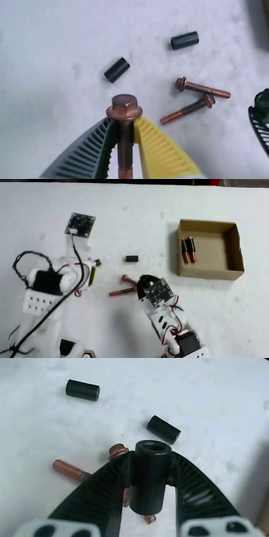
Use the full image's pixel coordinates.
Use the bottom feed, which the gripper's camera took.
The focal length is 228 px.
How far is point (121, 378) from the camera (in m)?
0.295
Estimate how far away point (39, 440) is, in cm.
21.4
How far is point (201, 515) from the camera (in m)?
0.084
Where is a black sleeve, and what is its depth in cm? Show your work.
Location: (151, 479)
Edges: (139, 514), (157, 441)
Size in the image = √((157 - 139)² + (514 - 441)²) = 75 px
Physical size ≈ 4.1 cm
Depth = focal length × physical size / size in the image = 228 × 4.1 / 75 = 12.5 cm
